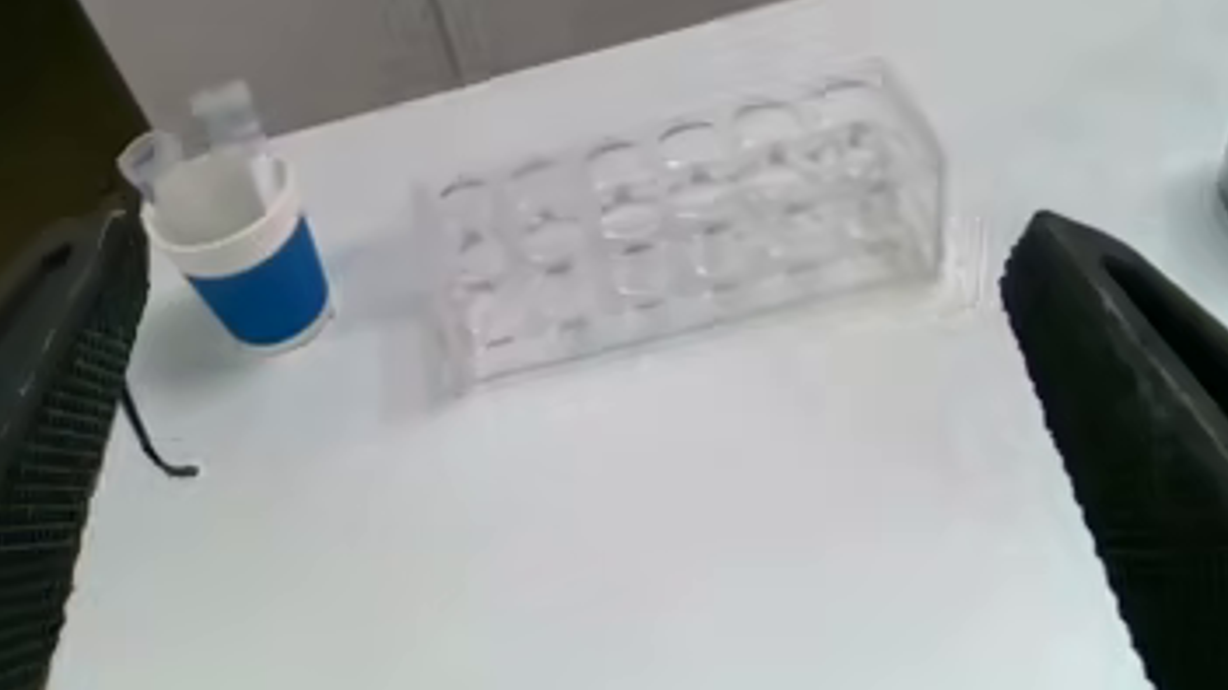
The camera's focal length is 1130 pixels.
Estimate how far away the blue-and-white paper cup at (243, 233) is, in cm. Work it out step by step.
Real size ≈ 10.9 cm
Endpoints: (184, 165), (322, 324)
Apparent size = sqrt((322 - 184)^2 + (324 - 165)^2) = 211 px
Depth = focal length * real size / apparent size = 1130 * 10.9 / 211 = 58.4 cm
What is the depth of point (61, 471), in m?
0.095
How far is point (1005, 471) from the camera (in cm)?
45.5
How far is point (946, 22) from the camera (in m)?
0.644
